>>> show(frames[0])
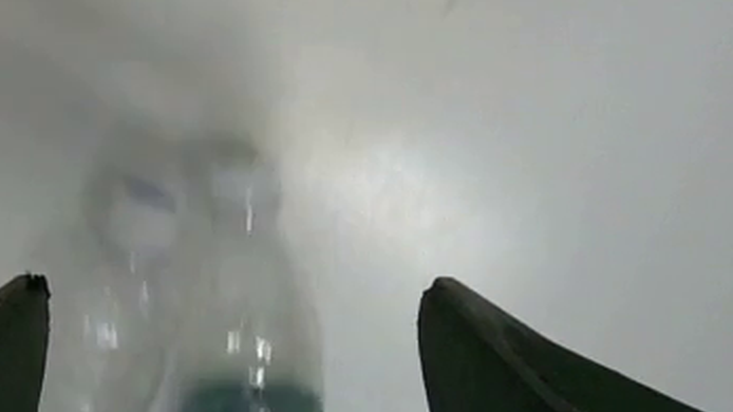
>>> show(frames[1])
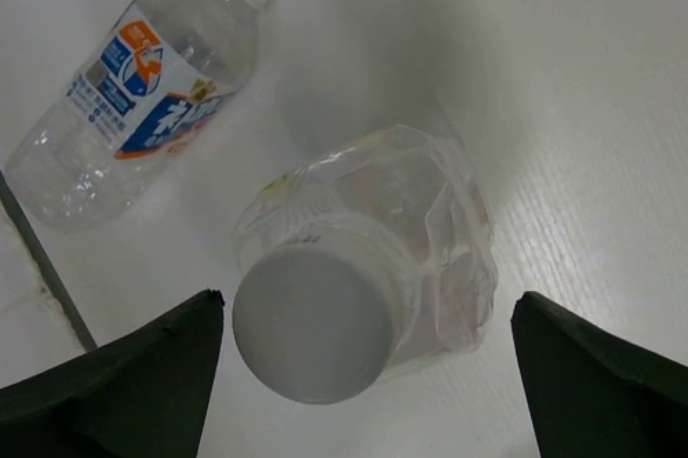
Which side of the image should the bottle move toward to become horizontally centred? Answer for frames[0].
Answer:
right
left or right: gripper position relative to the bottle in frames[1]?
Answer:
right
